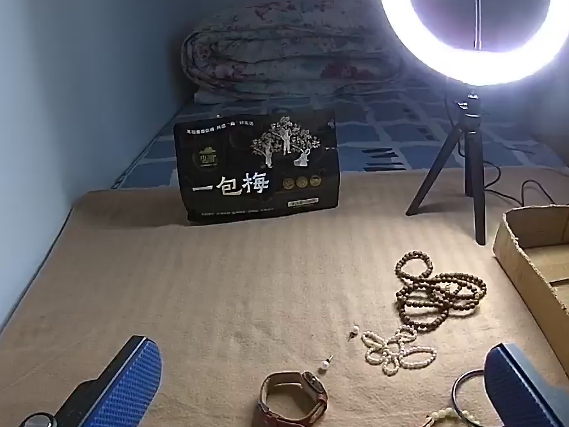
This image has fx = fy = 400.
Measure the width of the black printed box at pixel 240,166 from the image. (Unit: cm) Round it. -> 15cm
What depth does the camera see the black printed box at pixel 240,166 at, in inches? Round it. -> 22in
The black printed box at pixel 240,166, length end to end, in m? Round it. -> 0.23m
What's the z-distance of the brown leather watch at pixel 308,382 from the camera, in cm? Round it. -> 33cm
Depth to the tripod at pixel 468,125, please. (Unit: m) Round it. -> 0.50m
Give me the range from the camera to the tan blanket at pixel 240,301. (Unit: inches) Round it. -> 17in
